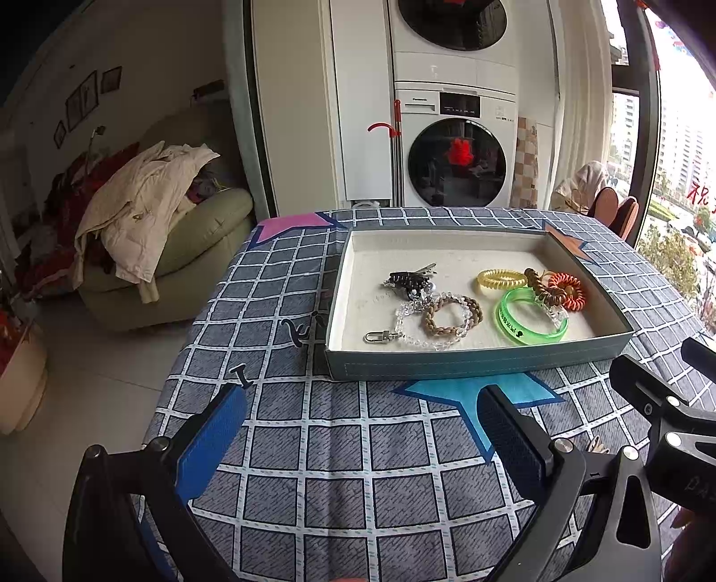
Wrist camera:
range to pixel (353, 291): 0.298 metres.
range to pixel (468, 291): 0.282 metres.
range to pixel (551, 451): 0.055 metres.
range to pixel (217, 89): 1.245 metres.
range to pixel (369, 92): 0.979 metres.
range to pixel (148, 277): 0.738 metres.
